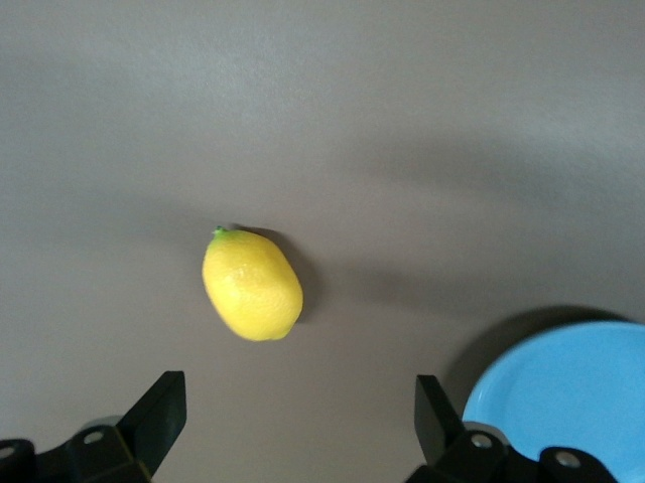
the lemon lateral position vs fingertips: 0.039 m left
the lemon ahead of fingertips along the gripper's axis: 0.103 m
